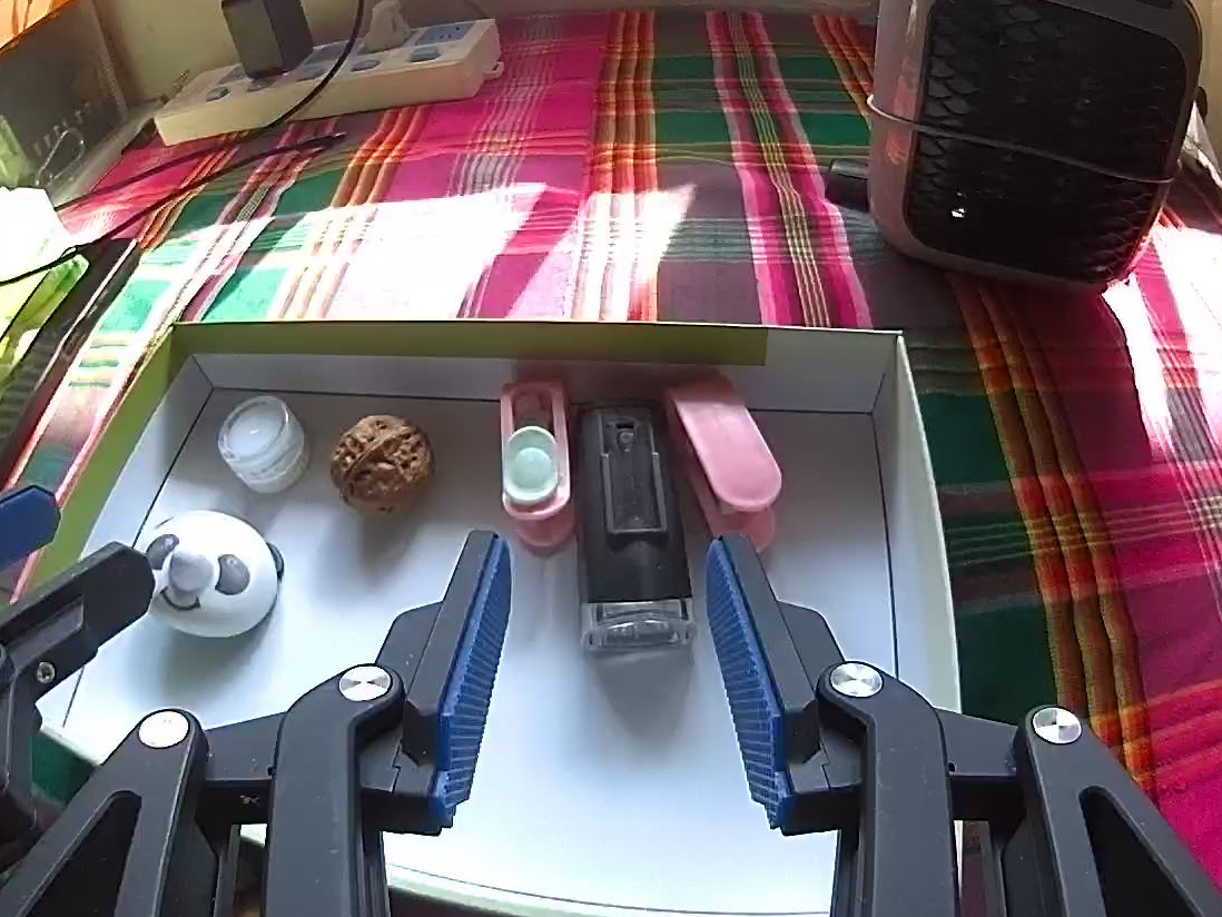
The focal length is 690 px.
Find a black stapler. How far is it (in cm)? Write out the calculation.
Pixel: (630, 511)
Edges: (578, 528), (680, 522)
Apparent size = √((680 − 578)² + (528 − 522)²) = 102 px
True size ≈ 2.4 cm
Distance from the camera = focal length × true size ÷ apparent size = 690 × 2.4 ÷ 102 = 16.2 cm
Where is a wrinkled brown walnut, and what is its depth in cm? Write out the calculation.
Pixel: (383, 463)
Edges: (348, 428), (412, 497)
Apparent size = √((412 − 348)² + (497 − 428)²) = 94 px
True size ≈ 2.6 cm
Distance from the camera = focal length × true size ÷ apparent size = 690 × 2.6 ÷ 94 = 19.1 cm
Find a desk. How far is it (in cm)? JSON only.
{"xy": [1163, 502], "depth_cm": 16.4}
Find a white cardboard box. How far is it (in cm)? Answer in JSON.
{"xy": [916, 523], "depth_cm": 14.9}
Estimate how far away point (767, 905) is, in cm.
11.5
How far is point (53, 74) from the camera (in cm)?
38.5
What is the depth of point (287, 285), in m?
0.271
